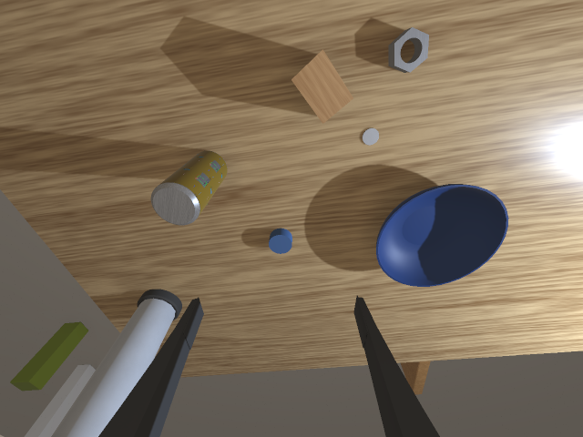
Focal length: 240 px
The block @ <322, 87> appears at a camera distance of 26.3 cm.
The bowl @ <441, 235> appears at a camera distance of 43.2 cm.
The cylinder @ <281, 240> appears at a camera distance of 42.2 cm.
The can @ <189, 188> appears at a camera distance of 25.7 cm.
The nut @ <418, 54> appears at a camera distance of 28.6 cm.
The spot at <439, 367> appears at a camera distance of 218.6 cm.
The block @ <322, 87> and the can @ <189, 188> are 18.2 cm apart.
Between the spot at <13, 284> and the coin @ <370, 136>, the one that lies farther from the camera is the spot at <13, 284>.
